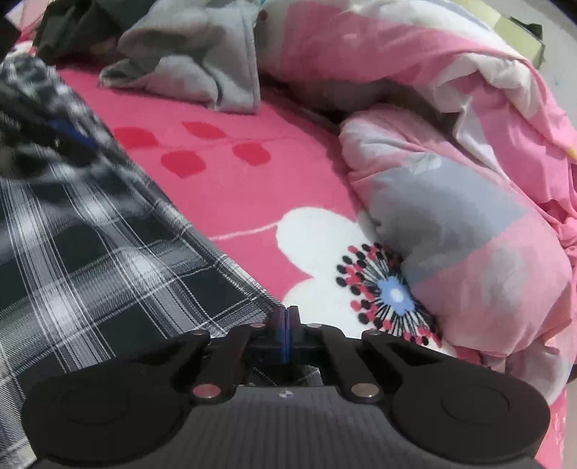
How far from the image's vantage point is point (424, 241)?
0.762ft

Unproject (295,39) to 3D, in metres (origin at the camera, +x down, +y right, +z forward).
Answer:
(-0.290, 0.010, 0.328)

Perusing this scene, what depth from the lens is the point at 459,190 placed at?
219 millimetres

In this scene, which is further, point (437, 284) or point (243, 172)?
point (243, 172)

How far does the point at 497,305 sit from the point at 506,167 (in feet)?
0.87

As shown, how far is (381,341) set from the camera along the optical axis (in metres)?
0.08

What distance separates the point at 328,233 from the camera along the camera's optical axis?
260 millimetres

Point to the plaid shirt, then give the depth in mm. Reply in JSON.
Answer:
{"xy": [107, 260], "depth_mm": 132}

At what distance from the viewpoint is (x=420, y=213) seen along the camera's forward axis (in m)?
0.23

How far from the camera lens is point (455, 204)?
8.40 inches

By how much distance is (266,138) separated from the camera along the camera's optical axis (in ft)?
1.13

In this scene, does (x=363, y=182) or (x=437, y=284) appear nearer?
(x=437, y=284)

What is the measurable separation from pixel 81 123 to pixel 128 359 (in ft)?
0.83

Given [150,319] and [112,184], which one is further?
[112,184]

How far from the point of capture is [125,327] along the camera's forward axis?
114mm

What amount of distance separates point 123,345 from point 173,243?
7.8 centimetres

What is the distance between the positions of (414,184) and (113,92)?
397 mm

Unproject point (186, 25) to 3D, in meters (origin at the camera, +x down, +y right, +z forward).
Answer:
(-0.272, -0.131, 0.255)
